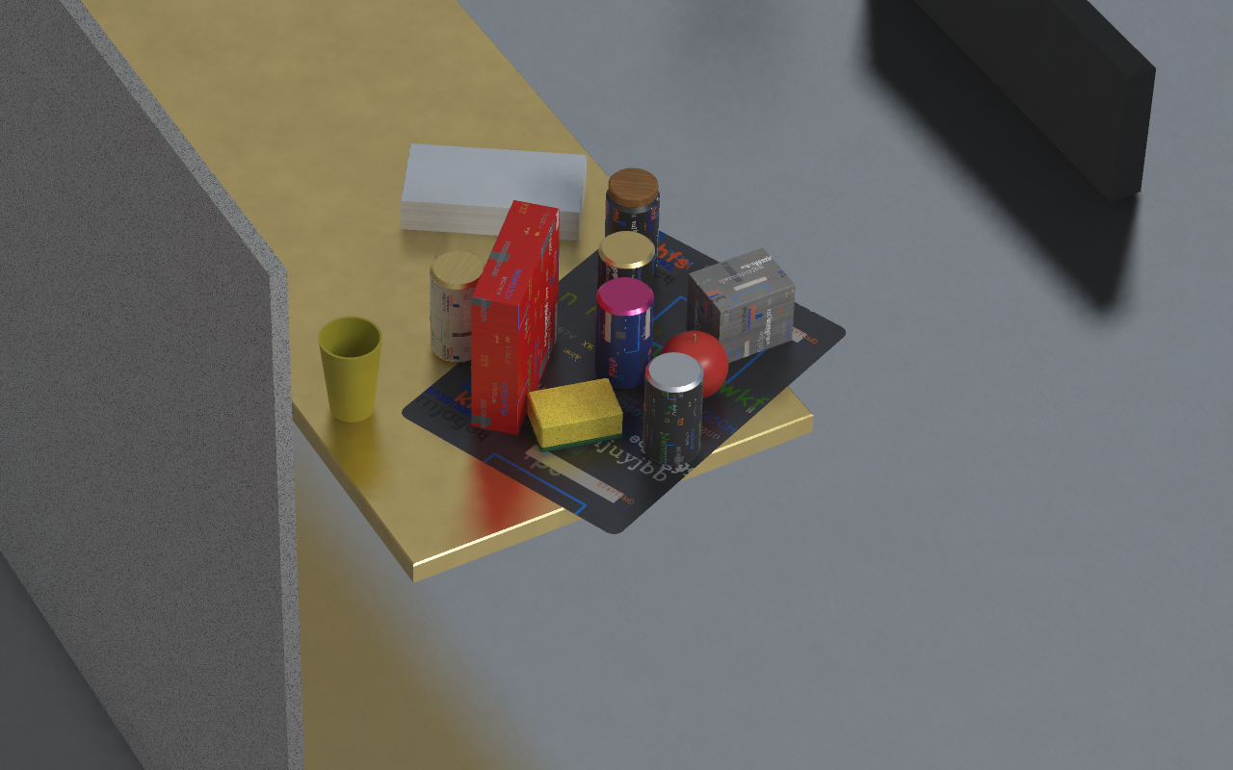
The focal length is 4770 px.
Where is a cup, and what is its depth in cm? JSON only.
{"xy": [351, 366], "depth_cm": 541.1}
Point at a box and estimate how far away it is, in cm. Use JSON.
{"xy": [488, 188], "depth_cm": 572.1}
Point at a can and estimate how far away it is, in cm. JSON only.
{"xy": [453, 304], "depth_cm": 549.4}
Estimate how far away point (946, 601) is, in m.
6.198
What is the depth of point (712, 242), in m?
6.709
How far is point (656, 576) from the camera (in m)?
6.220
